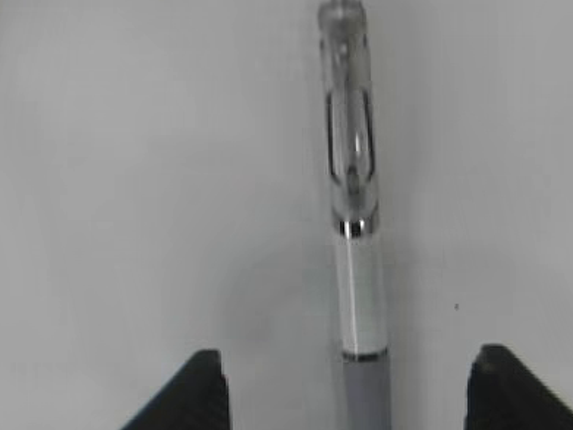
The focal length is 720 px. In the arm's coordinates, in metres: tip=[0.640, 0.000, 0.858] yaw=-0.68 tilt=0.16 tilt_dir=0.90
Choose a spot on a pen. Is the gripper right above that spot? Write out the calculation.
Pen: pixel (343, 46)
Going straight down, the gripper lands at: (340, 260)
Gap right in the picture ≈ 0.000 m
Gap up in the picture ≈ 0.050 m
Picture right, in the arm's axes = (cos(yaw), sin(yaw)) = (cos(-0.68), sin(-0.68)) = (0.778, -0.629)
Picture up, in the arm's axes = (-sin(yaw), cos(yaw)) = (0.629, 0.778)
Move = gap right · picture right + gap up · picture up = 0.000 · (0.778, -0.629) + 0.050 · (0.629, 0.778) = (0.031, 0.039) m
Goal = tip + move = (0.640, 0.000) + (0.031, 0.039) = (0.671, 0.039) m
Distance to move = √(0.031² + 0.039²) = 0.050 m
Lined up (within 0.02 m)? 0.050 ≥ 0.02, so no
